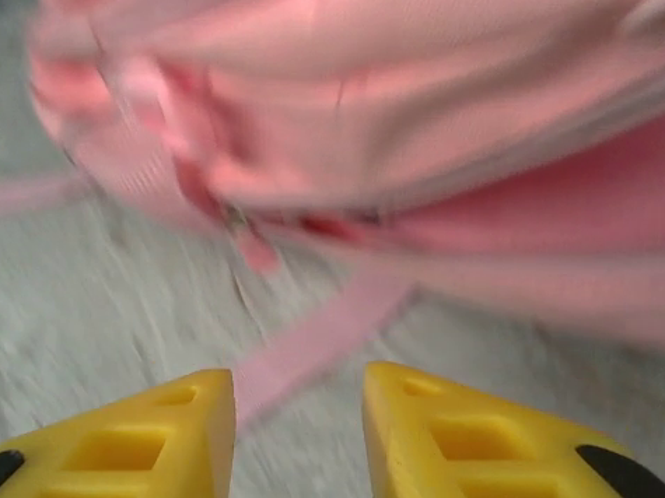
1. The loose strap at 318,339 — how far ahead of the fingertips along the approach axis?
Around 117 mm
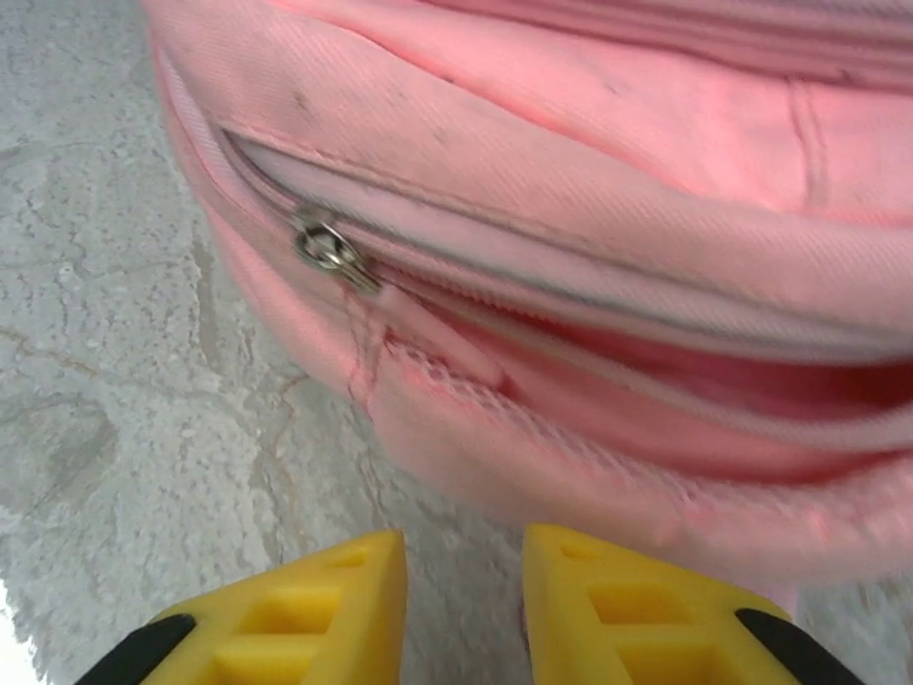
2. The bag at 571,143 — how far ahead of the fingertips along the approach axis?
Around 8 mm
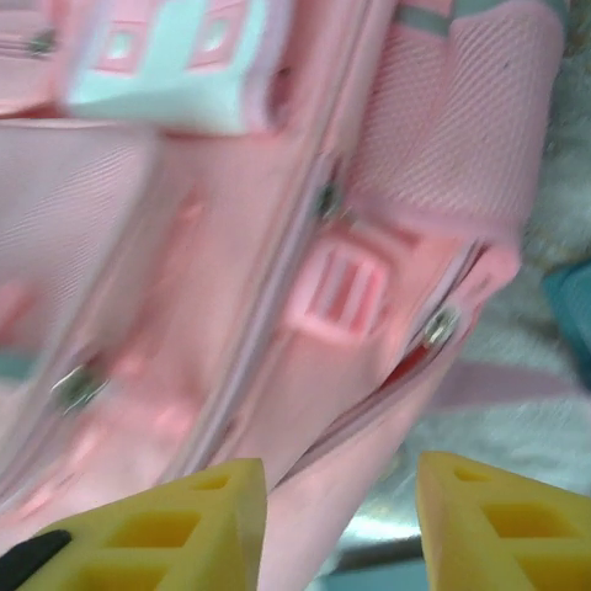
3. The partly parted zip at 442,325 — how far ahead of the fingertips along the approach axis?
Around 84 mm
